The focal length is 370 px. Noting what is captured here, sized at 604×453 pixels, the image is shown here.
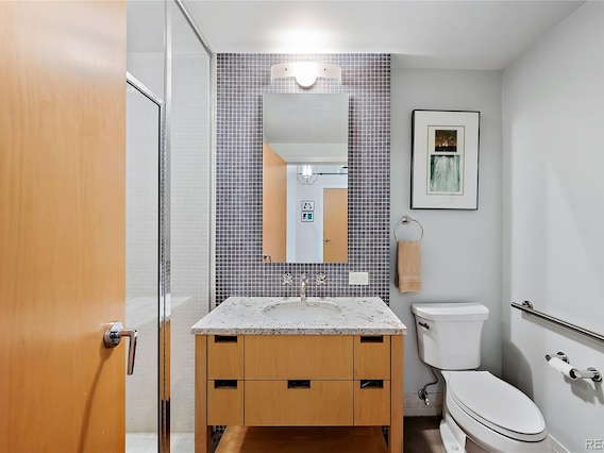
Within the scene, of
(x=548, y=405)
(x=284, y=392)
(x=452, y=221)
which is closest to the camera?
(x=284, y=392)

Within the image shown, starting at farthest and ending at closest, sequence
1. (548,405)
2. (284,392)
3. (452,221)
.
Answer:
(452,221)
(548,405)
(284,392)

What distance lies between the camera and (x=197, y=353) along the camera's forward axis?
178 cm

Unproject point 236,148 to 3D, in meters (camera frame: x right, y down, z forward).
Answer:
(-0.42, -0.50, 2.38)

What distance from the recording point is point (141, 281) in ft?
4.49

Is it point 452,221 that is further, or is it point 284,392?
point 452,221

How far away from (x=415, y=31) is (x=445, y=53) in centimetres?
38

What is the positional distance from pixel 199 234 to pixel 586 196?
2.08m

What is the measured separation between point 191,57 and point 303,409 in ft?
6.22

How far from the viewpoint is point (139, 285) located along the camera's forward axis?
1345 millimetres

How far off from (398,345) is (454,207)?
3.99 ft

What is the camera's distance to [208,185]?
2.36 metres

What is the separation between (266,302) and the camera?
7.38 feet

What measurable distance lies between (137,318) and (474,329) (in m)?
1.97

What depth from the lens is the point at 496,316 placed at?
259cm

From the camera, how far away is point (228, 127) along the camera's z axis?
2.37 meters

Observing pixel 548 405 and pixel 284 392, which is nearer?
pixel 284 392

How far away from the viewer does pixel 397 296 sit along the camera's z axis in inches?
101

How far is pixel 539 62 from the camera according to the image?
2.16 meters

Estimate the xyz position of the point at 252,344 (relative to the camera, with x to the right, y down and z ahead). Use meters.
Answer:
(-0.23, 0.56, 1.77)

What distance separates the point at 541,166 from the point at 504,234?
576 mm

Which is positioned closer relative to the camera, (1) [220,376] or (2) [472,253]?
(1) [220,376]

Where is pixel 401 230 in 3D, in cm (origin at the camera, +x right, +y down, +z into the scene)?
(70, 3, 258)
